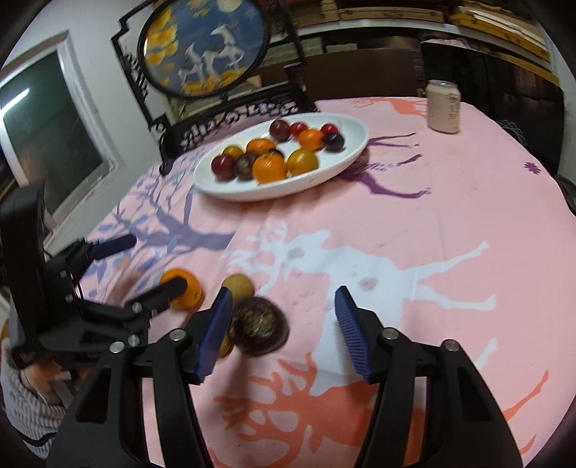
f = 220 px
Query: Camera distance of the dark passion fruit at pixel column 257, row 325 in metres? Digits only.
Result: 0.130
Query: camera to the drink can at pixel column 443, row 106 distance pls
(in metres) Digits only.
Result: 0.245
Query: The spot at pixel column 179, row 266 vs the spot at pixel column 192, row 79: is the first one farther from the camera? Return a boolean.
Result: false
